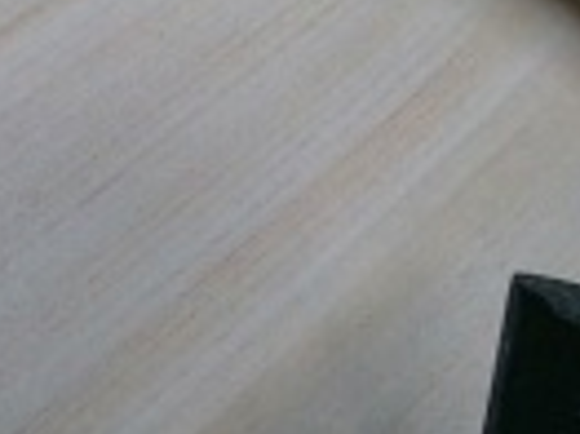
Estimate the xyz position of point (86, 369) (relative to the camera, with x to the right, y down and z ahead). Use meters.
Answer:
(-0.025, 0.019, 0.118)

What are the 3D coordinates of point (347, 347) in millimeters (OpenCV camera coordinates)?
(7, 17, 130)

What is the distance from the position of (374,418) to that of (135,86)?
0.056 m

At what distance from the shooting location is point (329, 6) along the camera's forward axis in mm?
156

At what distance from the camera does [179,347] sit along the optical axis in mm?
123

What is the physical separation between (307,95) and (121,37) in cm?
2.8

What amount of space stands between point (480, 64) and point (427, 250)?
0.113 ft

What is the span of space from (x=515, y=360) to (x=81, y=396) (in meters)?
0.050

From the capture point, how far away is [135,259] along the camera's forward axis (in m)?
0.127

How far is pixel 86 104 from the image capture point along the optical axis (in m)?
0.136

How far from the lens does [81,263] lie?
0.124 meters

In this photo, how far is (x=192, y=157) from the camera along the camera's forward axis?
13.7 cm

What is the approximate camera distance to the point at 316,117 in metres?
0.146

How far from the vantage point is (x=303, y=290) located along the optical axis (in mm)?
132

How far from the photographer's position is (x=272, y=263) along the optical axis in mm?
132

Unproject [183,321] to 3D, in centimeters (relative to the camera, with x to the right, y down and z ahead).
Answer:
(-1.4, 1.3, 12.5)
